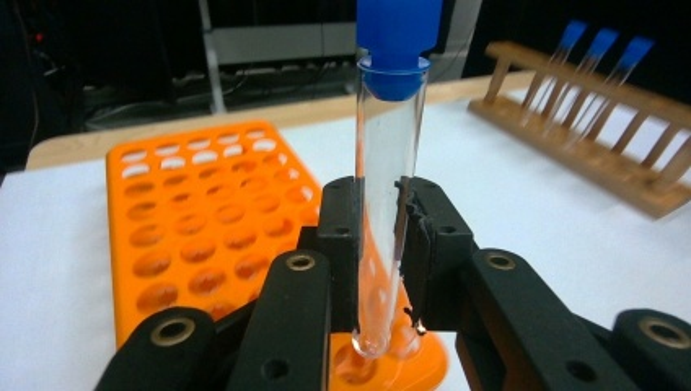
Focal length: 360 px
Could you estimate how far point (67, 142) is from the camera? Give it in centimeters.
Depth: 38 centimeters.
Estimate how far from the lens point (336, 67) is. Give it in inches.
Approximately 92 inches.
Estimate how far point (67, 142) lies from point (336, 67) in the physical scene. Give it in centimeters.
It's about 214 centimeters.
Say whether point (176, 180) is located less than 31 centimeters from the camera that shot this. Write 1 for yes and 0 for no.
1
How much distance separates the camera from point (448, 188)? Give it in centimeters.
Roughly 33 centimeters.
